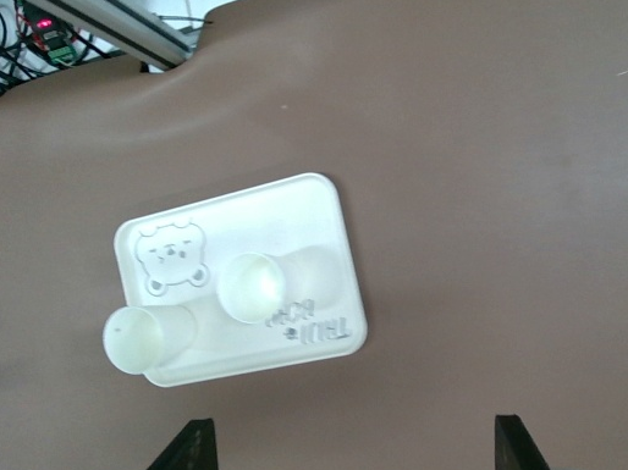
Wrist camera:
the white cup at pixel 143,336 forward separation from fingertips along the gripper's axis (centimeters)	33.8
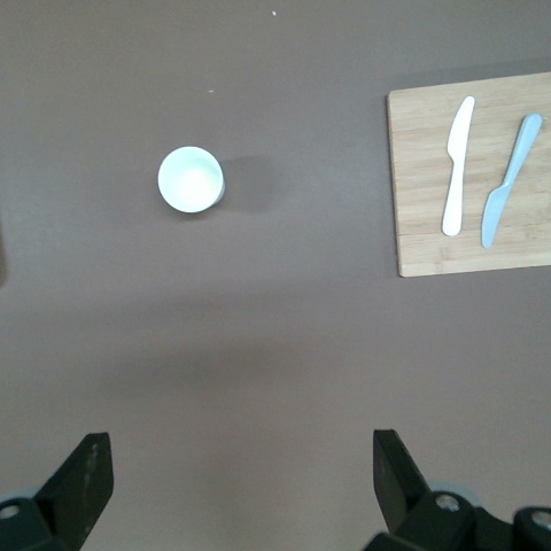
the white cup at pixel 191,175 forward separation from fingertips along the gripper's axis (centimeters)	41.3
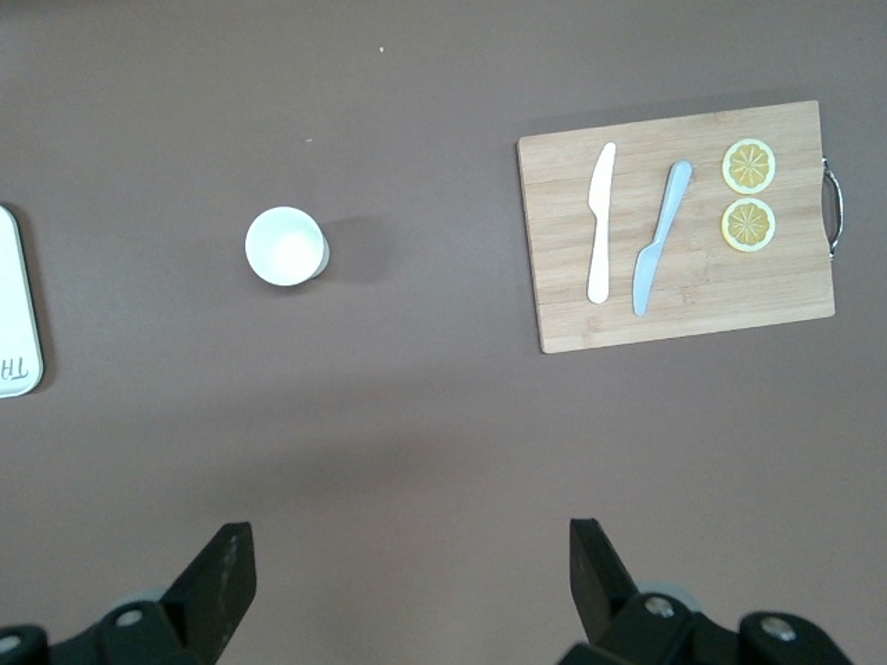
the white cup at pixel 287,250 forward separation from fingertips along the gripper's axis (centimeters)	41.1
